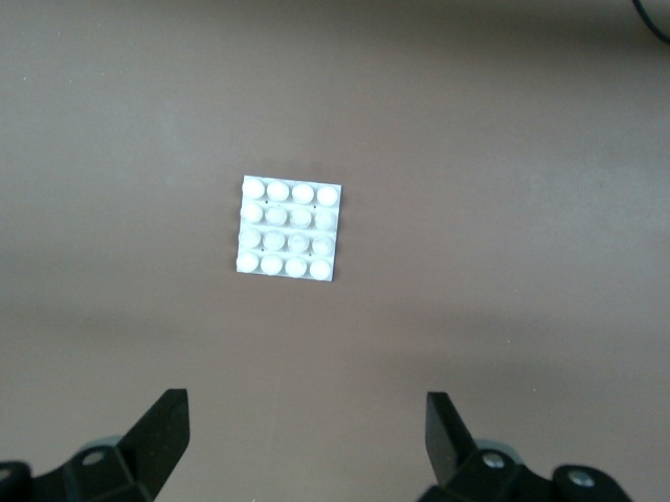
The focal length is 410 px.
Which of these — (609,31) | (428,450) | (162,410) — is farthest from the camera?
(609,31)

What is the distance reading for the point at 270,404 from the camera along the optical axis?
21.80 inches

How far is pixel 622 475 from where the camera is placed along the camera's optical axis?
1.813 ft

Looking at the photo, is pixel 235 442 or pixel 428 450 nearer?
pixel 428 450

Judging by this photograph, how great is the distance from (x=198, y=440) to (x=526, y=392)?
456mm

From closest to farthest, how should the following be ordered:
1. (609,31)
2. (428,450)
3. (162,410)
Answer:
1. (162,410)
2. (428,450)
3. (609,31)

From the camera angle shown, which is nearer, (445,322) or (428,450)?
(428,450)

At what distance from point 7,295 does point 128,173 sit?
237 millimetres

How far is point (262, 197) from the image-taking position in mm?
524

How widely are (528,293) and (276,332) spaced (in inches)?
13.41

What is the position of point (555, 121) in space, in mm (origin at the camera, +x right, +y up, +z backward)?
(282, 170, -520)

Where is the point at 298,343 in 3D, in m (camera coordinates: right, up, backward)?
(-0.052, -0.123, -0.547)

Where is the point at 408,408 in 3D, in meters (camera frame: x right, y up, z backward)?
(0.097, -0.213, -0.552)

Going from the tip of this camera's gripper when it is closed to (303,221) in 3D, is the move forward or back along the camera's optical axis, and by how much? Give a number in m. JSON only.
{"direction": "forward", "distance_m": 0.356}

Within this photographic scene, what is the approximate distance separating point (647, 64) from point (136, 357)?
2.537 ft

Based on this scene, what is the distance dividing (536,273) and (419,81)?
0.296m

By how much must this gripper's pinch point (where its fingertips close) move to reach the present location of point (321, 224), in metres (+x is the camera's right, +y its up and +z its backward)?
(-0.009, 0.096, -0.355)

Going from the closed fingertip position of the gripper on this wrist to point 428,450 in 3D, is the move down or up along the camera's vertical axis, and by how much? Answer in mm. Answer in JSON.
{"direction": "down", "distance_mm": 24}

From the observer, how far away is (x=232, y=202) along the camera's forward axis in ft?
1.751

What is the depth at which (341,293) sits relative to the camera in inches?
21.35

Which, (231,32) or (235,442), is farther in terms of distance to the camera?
(235,442)

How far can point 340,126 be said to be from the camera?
52.4 centimetres

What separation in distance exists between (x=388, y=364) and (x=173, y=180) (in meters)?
0.378

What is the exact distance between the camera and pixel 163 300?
0.544 m

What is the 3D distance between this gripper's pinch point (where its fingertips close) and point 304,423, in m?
0.430

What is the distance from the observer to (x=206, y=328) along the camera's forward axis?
21.53 inches

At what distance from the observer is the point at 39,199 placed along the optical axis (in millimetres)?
534
